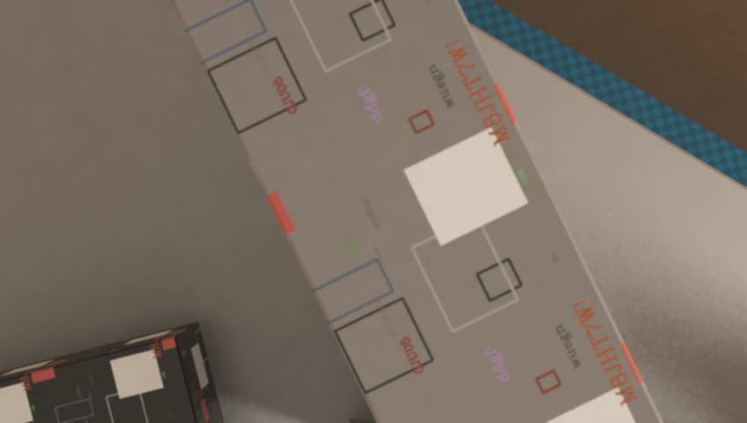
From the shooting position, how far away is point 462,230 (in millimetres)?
180

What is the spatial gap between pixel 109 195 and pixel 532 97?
0.238m

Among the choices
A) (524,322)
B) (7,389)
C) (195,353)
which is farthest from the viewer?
(195,353)

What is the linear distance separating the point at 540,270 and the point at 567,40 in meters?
1.260

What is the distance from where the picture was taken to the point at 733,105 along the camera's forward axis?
1.231 m

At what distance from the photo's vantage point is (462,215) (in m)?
0.180

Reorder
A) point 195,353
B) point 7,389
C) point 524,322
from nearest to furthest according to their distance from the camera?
point 524,322 → point 7,389 → point 195,353

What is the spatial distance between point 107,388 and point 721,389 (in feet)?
1.063

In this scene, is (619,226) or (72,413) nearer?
(72,413)

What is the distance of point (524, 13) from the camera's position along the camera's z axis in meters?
1.371

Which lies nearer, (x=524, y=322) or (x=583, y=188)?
(x=524, y=322)

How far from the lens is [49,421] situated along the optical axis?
0.427 metres

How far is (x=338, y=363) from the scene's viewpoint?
0.485 meters

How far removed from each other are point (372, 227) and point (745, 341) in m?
0.373

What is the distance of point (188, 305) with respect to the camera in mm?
484

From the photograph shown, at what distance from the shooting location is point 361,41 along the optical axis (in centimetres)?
18.0

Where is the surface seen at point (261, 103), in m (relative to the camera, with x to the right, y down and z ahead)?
(-0.023, -0.022, 0.180)

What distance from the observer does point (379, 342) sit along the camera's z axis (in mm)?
180

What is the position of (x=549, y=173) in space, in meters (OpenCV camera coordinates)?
(0.096, -0.021, 0.484)

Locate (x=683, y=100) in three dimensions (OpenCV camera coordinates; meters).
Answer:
(0.469, -0.167, 1.338)

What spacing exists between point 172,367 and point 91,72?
0.564ft
